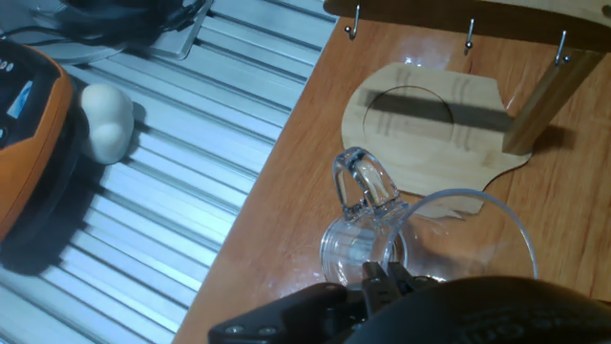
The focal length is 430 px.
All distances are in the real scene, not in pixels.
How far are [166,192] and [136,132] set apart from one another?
0.093 m

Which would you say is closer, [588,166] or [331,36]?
[588,166]

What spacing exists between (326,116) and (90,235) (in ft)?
1.004

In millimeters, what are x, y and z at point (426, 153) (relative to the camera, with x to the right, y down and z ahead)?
(124, -22, 467)

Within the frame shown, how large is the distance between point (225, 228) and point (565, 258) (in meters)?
0.350

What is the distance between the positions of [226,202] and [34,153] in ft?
0.634

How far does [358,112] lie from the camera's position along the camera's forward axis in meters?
0.495

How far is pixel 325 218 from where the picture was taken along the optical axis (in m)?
0.468

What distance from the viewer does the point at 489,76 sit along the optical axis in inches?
19.56

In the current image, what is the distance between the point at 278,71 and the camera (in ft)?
1.779

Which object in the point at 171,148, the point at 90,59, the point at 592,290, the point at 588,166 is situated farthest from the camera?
the point at 90,59

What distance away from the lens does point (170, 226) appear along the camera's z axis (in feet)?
1.613

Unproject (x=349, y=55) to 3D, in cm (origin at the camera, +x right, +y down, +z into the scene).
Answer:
(4.7, -14.5, 53.0)

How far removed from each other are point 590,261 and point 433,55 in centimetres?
27.4

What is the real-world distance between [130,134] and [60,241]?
0.146 meters

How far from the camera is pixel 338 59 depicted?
53.1 cm

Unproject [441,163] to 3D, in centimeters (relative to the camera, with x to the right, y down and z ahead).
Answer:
(13.9, -1.1, 46.1)

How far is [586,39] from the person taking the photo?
10.85 inches

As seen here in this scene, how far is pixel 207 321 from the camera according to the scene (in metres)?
0.449

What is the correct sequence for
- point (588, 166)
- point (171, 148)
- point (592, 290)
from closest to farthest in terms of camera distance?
point (592, 290)
point (588, 166)
point (171, 148)

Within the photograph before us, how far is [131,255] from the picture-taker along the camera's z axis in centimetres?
48.6

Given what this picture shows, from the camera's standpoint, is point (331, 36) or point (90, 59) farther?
point (90, 59)
